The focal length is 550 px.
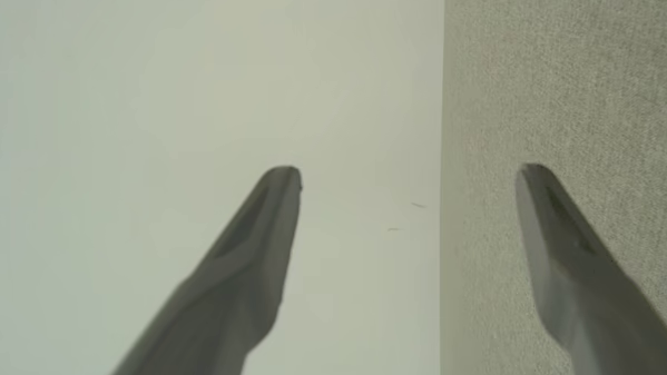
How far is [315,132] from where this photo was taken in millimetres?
664

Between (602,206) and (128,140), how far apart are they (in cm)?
59.2

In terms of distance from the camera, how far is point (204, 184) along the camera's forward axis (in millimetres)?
701

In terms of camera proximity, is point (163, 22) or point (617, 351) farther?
point (163, 22)

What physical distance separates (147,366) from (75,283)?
76.5 centimetres

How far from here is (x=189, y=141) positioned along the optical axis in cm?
67.6

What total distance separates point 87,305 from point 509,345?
0.63m

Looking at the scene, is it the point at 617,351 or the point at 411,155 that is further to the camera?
the point at 411,155

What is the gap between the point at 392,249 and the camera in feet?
2.42

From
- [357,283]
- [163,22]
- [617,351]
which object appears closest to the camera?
[617,351]

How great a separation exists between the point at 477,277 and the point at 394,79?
316 mm

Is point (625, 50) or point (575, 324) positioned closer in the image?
point (575, 324)

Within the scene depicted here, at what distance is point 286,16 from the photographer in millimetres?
602

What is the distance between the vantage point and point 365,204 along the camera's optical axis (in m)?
0.70

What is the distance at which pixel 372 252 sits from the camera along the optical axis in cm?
73.9

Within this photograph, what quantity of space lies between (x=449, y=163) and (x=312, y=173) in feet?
0.91

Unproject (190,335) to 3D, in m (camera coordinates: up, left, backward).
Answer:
(-0.020, 0.019, -0.079)

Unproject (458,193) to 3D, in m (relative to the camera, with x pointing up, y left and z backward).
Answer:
(-0.004, -0.096, -0.419)

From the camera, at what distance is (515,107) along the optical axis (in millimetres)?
271

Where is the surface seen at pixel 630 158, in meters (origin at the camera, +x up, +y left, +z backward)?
(0.010, -0.099, -0.171)

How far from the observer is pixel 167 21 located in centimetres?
61.2

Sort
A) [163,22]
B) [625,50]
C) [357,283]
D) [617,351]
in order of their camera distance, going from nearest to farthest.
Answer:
[617,351]
[625,50]
[163,22]
[357,283]
